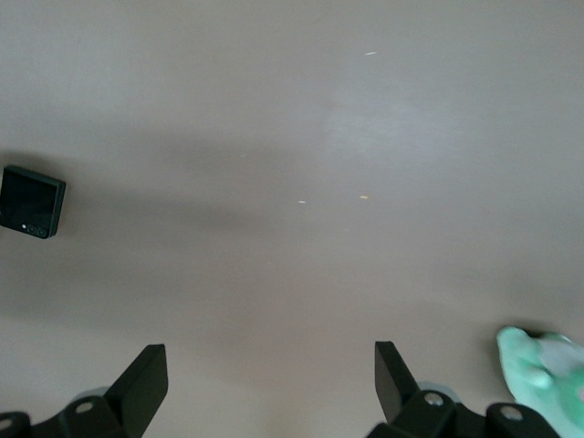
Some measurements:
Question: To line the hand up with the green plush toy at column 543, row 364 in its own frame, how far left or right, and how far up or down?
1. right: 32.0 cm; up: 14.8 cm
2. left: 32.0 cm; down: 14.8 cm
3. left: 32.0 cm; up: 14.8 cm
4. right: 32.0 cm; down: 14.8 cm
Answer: 4.

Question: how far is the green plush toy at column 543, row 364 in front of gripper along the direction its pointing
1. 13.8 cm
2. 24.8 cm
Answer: 2.

